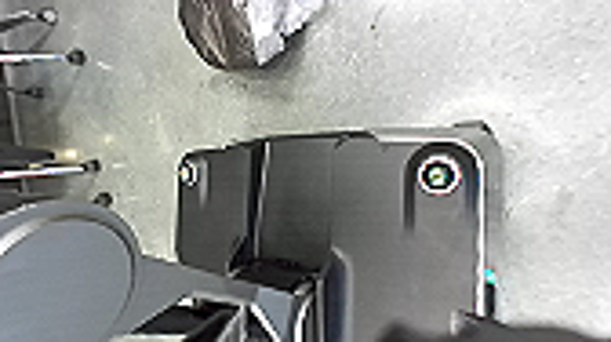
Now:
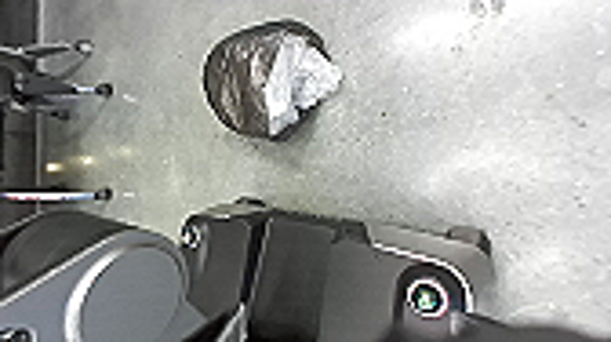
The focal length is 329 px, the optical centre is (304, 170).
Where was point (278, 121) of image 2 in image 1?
[264, 47]
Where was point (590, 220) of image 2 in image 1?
[591, 95]
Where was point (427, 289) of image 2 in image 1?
[438, 166]
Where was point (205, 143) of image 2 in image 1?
[190, 94]
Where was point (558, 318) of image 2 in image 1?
[562, 199]
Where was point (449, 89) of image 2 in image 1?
out of view
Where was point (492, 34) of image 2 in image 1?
out of view
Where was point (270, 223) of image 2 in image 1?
[269, 147]
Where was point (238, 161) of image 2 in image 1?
[227, 106]
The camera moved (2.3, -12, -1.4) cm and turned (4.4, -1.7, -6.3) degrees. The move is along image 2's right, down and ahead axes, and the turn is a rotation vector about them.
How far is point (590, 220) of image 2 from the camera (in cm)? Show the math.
Match in image 1: (591, 95)
Lens distortion: small
Without the rotation = (591, 95) rotated by (-4.4, 1.7, 6.3) degrees = (611, 152)
Disparity in y = 152 - 220 = -68 px
Pixels from centre = 152 - 170 = -18 px
Depth = (focal length * move down - pixels from centre * move ahead) / disparity = (329 * (-12) - (-18) * (-1.4)) / (-68) = (-3948 - 25.2) / (-68) = -3973.2 / (-68) = 58.4 cm
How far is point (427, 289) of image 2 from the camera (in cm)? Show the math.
Match in image 1: (438, 166)
Lens distortion: small
Without the rotation = (438, 166) rotated by (-4.4, 1.7, 6.3) degrees = (448, 207)
Disparity in y = 207 - 289 = -82 px
Pixels from centre = 207 - 170 = 37 px
Depth = (focal length * move down - pixels from centre * move ahead) / disparity = (329 * (-12) - 37 * (-1.4)) / (-82) = (-3948 - (-51.8)) / (-82) = -3896.2 / (-82) = 47.5 cm
